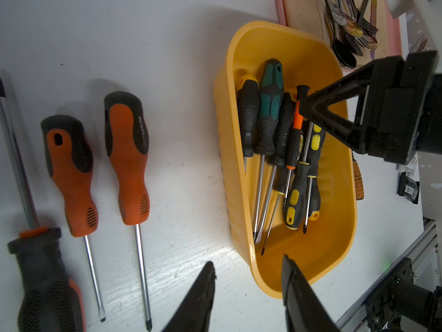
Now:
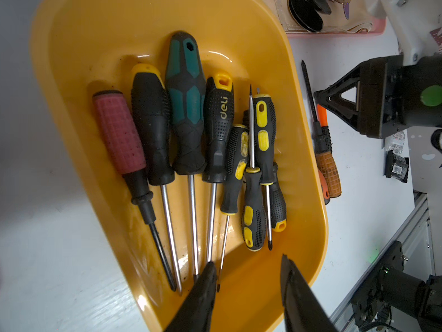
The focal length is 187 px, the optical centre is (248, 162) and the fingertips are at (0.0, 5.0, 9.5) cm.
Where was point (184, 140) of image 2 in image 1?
[264, 129]
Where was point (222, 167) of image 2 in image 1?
[283, 156]
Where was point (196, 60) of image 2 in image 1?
[281, 78]
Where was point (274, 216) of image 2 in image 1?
[311, 206]
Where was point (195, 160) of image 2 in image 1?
[270, 145]
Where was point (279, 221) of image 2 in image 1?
[314, 210]
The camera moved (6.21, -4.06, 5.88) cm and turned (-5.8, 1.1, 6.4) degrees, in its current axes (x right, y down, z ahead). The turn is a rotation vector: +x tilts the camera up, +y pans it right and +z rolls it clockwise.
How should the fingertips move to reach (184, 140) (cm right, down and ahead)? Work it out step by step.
Match in image 1: (264, 129)
Lens distortion: small
Corrected for the turn = (264, 129) rotated by (5.8, -1.1, -6.4) degrees = (256, 108)
Shift in x = 256 - 184 = 72 px
Pixels from centre = 256 - 248 = 8 px
Depth = (focal length * move right - pixels from centre * move ahead) / shift = (187 * 6.21 - 8 * 5.88) / 72 = (1161.27 - 47.04) / 72 = 1114.23 / 72 = 15.5 cm
Right of the camera = (x - centre x) * depth / focal length = (184 - 248) * 15.5 / 187 = -5.3 cm
Down from the camera = (y - centre y) * depth / focal length = (140 - 162) * 15.5 / 187 = -1.8 cm
From the fingertips = (right, down, depth) - fingertips = (-5.3, -1.8, 15.5) - (0.0, 5.0, 9.5) = (-5.3, -6.8, 6.0) cm
If I closed now, would that point be between the fingertips? no
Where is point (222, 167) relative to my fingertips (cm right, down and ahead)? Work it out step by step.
Match in image 1: (283, 156)
Lens distortion: small
Corrected for the turn = (283, 156) rotated by (5.8, -1.1, -6.4) degrees = (278, 133)
Shift in x = 278 - 222 = 56 px
Pixels from centre = 278 - 248 = 30 px
Depth = (focal length * move right - pixels from centre * move ahead) / shift = (187 * 6.21 - 30 * 5.88) / 56 = (1161.27 - 176.4) / 56 = 984.87 / 56 = 17.6 cm
Right of the camera = (x - centre x) * depth / focal length = (222 - 248) * 17.6 / 187 = -2.4 cm
Down from the camera = (y - centre y) * depth / focal length = (167 - 162) * 17.6 / 187 = 0.5 cm
From the fingertips = (right, down, depth) - fingertips = (-2.4, 0.5, 17.6) - (0.0, 5.0, 9.5) = (-2.4, -4.5, 8.1) cm
If I closed now, would that point be between the fingertips? no
